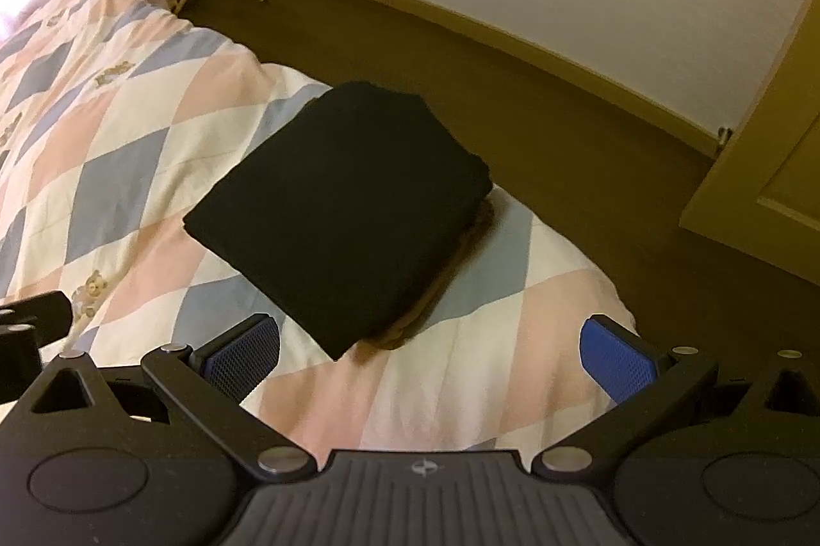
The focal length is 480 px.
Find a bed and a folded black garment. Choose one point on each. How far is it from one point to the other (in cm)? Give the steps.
Bed: pixel (130, 187), depth ≈ 52.0 cm
Folded black garment: pixel (344, 207), depth ≈ 43.8 cm
Difference in the image plane ≈ 29.9 cm
Depth difference = 52.0 − 43.8 = 8.2 cm
Distance = √(difference in the image plane² + depth difference²) = √(29.9² + 8.2²) = 31.0 cm
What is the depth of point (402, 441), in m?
0.37
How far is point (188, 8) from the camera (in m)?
1.75
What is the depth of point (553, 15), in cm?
122.4
